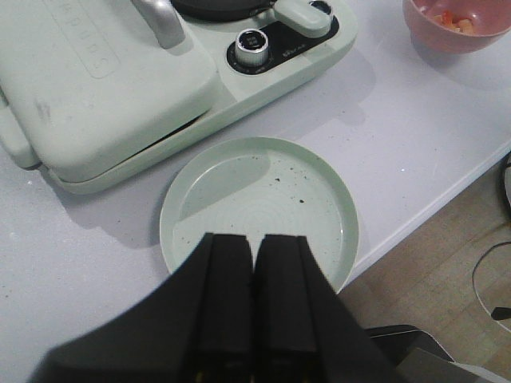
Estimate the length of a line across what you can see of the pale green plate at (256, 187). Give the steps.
Actual size ≈ 18.3 cm
Edge pixels: (165, 198), (357, 220)
Size in the image = sqrt((357 - 165)^2 + (220 - 198)^2) = 193 px
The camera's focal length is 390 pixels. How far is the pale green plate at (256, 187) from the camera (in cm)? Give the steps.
Distance = focal length * actual size / size in the image = 390 * 18.3 / 193 = 37.0 cm
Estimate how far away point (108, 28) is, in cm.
34.8
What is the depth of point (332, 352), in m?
0.07
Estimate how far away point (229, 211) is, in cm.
38.3
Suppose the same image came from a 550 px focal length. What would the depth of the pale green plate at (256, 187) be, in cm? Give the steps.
Distance = focal length * actual size / size in the image = 550 * 18.3 / 193 = 52.2 cm
